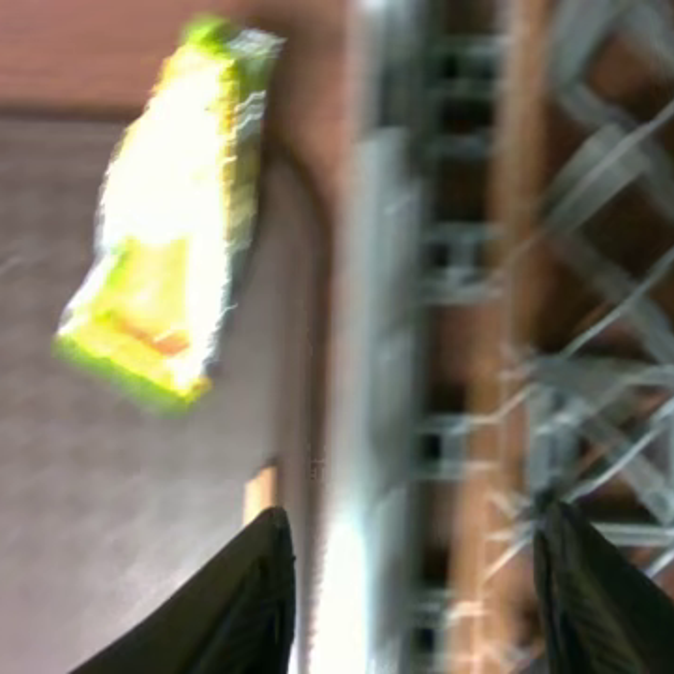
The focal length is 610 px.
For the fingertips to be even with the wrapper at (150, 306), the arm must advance one hundred twenty-nine millimetres.
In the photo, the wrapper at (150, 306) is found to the left of the gripper.
